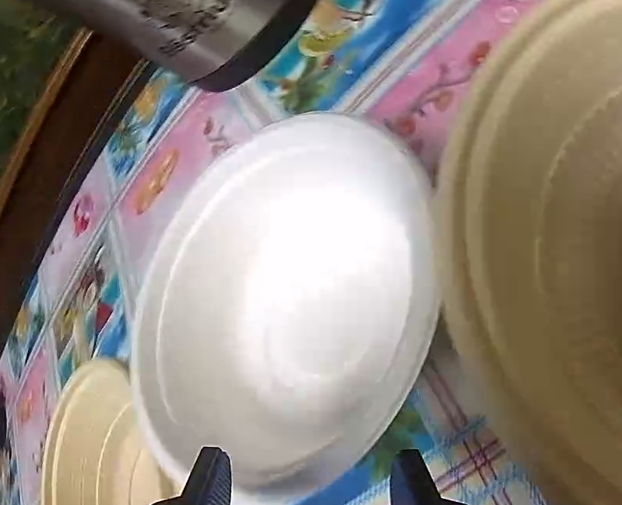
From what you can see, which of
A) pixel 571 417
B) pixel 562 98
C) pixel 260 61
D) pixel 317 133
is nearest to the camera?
pixel 571 417

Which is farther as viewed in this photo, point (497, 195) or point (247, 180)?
point (247, 180)

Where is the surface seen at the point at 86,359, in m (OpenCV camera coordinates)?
(-0.172, 0.076, 0.332)

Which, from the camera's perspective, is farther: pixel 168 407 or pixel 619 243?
pixel 168 407

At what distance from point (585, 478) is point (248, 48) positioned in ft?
0.89

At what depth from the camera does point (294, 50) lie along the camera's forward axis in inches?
10.32

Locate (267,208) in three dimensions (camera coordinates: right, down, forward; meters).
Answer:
(-0.017, -0.017, 0.189)

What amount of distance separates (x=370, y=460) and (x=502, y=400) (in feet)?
0.26

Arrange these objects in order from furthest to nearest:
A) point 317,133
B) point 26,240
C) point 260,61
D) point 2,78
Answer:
point 26,240, point 2,78, point 260,61, point 317,133

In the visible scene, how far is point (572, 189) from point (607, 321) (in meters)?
0.04

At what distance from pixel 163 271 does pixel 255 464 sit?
0.296ft

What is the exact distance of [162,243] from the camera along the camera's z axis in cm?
19.5

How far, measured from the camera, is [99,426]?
0.24 metres

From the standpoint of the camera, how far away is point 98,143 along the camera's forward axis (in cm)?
44.2

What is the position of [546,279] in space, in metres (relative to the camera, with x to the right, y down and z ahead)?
(0.059, 0.005, 0.110)

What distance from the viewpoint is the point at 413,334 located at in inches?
4.30

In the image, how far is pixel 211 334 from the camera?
0.625 feet

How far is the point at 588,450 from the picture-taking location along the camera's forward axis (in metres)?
0.08

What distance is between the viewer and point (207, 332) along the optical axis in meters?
0.19

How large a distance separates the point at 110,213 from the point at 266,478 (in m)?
0.30

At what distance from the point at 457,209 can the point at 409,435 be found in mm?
81

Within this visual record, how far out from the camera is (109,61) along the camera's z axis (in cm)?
95.7

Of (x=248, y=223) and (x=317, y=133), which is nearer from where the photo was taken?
(x=317, y=133)
